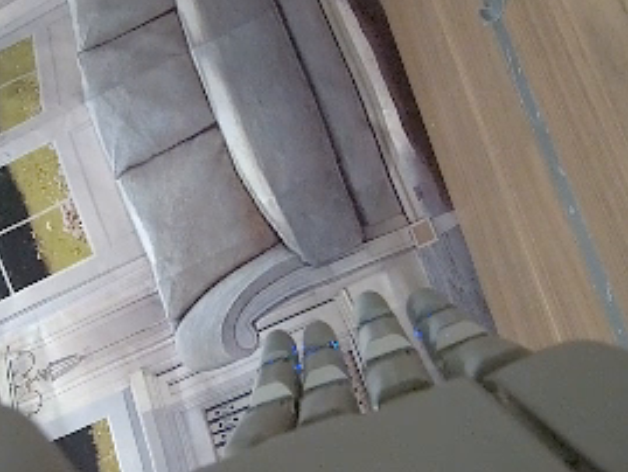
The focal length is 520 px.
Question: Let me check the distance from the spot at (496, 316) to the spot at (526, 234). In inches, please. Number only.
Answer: 6.7

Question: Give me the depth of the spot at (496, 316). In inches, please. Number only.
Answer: 22.2

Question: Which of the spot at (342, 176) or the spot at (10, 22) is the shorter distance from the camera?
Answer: spot at (342, 176)

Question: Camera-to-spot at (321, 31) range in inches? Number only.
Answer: 26.4

